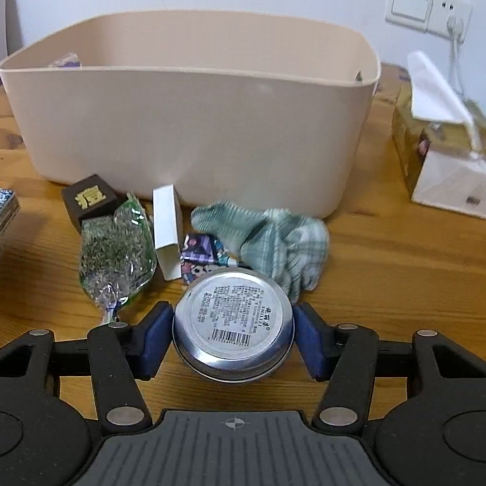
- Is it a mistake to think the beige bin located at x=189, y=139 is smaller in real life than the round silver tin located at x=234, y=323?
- Yes.
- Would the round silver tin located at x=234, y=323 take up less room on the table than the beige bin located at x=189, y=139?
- Yes.
